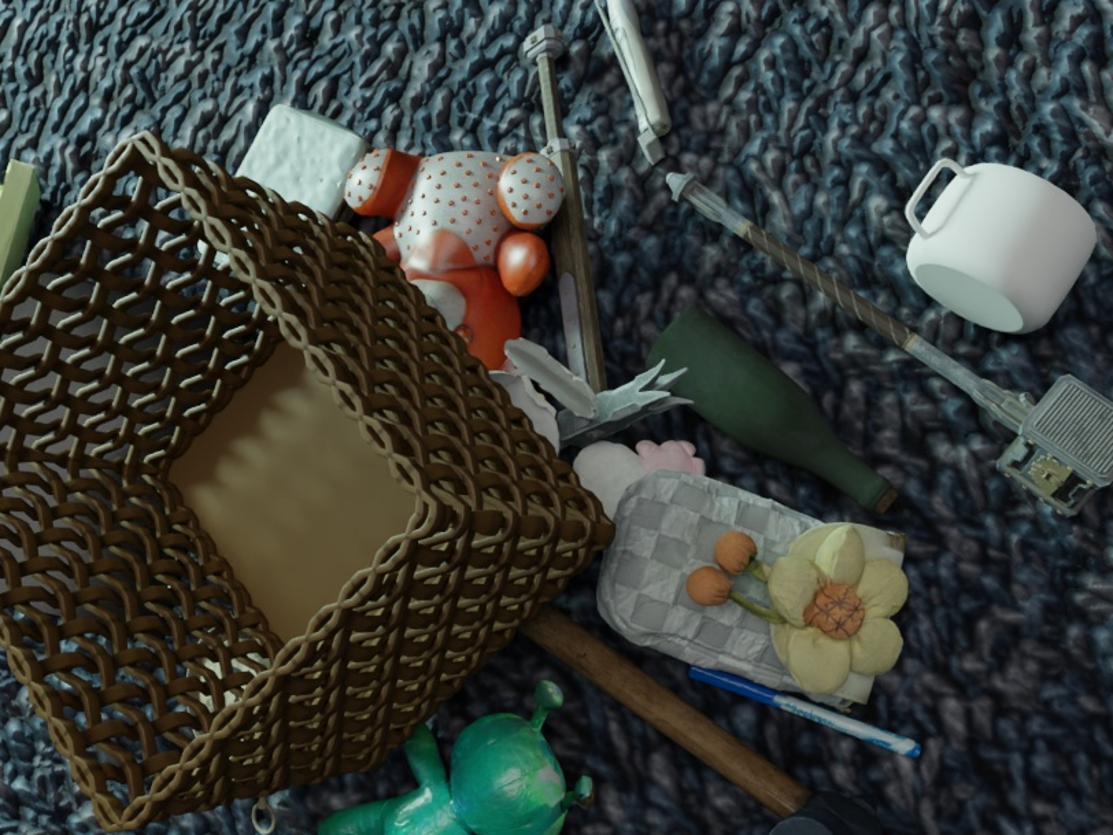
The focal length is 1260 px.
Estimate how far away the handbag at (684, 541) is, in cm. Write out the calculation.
Edge pixels: (597, 598), (875, 678)
Real size ~ 16.7 cm
Apparent size = sqrt((875 - 597)**2 + (678 - 598)**2) = 289 px
Depth = focal length * real size / apparent size = 1260 * 16.7 / 289 = 72.8 cm
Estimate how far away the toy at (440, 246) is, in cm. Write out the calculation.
Edge pixels: (343, 197), (564, 197)
Real size ~ 14.7 cm
Apparent size = 564 - 343 = 221 px
Depth = focal length * real size / apparent size = 1260 * 14.7 / 221 = 83.8 cm
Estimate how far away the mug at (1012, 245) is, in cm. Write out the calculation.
Edge pixels: (914, 191), (1074, 284)
Real size ~ 11.2 cm
Apparent size = sqrt((1074 - 914)**2 + (284 - 191)**2) = 185 px
Depth = focal length * real size / apparent size = 1260 * 11.2 / 185 = 76.3 cm
